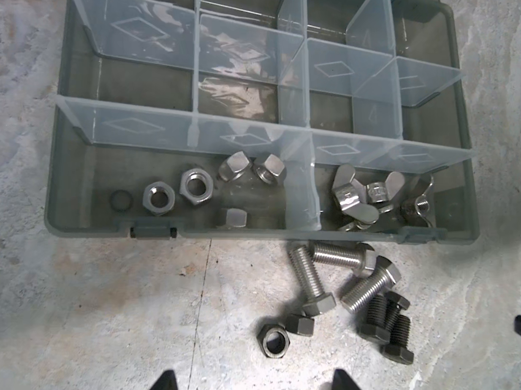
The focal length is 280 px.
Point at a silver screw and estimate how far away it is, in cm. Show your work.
Pixel: (385, 277)
Endpoints: (350, 311), (393, 263)
Apparent span = sqrt((393 - 350)^2 + (311 - 263)^2) = 64 px
True span: about 5.0 cm
Depth = focal length * true span / apparent span = 280 * 5.0 / 64 = 21.9 cm
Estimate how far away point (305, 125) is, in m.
0.187
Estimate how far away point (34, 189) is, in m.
0.191
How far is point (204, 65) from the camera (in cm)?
22.1
